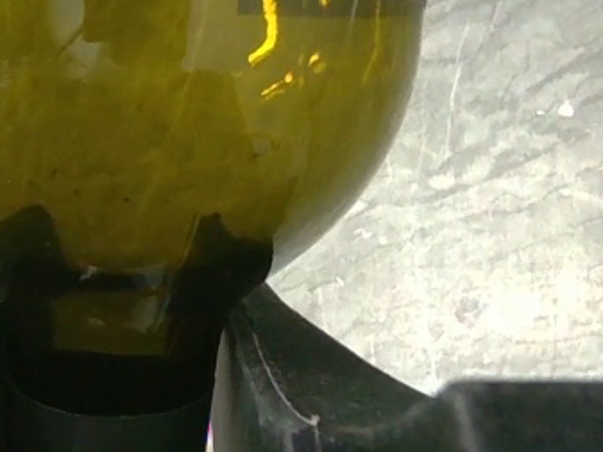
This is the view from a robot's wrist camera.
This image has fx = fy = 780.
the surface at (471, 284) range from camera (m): 0.289
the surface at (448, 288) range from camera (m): 0.293
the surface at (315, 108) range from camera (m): 0.084
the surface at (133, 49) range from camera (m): 0.075
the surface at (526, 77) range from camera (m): 0.285
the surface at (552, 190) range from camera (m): 0.277
